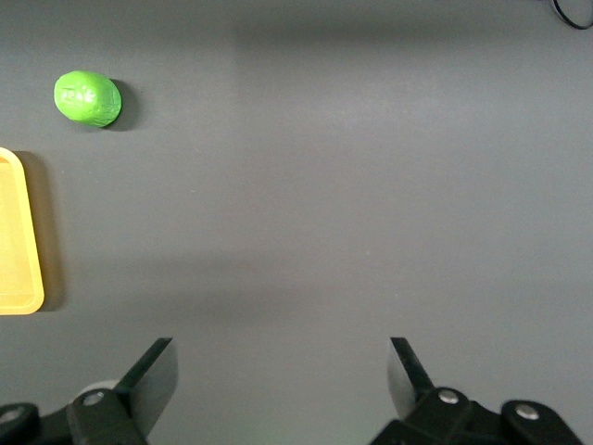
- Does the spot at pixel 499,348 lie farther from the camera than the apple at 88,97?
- yes
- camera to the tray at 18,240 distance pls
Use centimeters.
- 57.3 centimeters
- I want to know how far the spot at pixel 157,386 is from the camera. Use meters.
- 0.133 meters
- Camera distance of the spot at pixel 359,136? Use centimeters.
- 53.6 centimeters
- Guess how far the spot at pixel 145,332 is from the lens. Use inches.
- 23.7 inches
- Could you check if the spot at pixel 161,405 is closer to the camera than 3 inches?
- no
